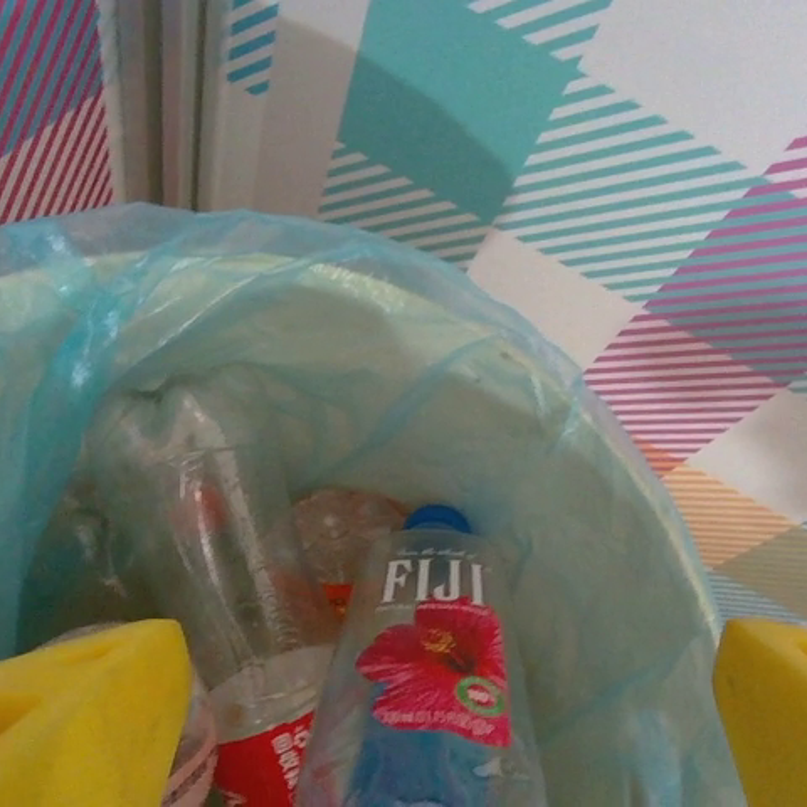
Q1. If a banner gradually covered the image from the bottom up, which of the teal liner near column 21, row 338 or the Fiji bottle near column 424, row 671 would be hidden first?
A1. the Fiji bottle

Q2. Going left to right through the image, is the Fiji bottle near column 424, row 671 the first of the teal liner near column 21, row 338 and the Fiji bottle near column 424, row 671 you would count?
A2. no

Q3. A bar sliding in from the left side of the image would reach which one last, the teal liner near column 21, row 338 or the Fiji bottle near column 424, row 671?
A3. the Fiji bottle

